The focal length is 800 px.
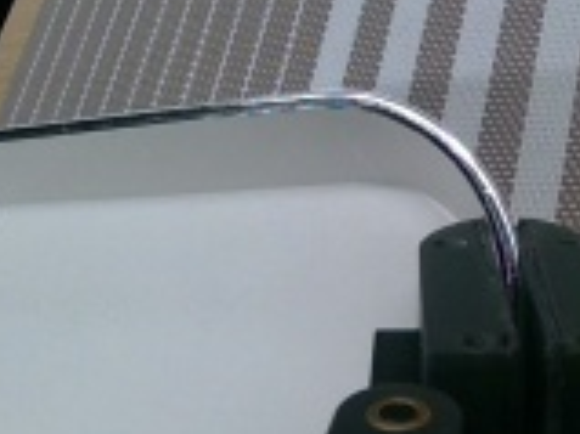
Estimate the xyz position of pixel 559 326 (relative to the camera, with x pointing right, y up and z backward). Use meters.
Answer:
(0.026, -0.011, -0.074)

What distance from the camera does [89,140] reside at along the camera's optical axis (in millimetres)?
137

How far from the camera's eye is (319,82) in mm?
226

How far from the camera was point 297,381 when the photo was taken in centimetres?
11.3

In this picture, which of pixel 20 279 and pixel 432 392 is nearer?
pixel 432 392

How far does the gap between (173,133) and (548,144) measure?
90mm

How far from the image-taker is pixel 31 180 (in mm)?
159

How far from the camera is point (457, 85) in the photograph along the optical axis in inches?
7.68

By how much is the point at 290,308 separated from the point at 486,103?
0.092 meters

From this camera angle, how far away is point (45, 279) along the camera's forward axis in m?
0.159

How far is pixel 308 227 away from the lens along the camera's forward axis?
0.123 metres

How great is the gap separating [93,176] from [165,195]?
1.3cm

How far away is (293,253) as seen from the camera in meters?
0.123

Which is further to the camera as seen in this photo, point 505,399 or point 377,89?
point 377,89

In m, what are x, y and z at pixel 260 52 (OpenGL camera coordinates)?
(-0.008, 0.049, -0.246)

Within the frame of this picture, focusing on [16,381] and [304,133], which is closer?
[304,133]

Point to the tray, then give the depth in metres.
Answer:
(118,351), 0.139 metres

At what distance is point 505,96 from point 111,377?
10.8 centimetres
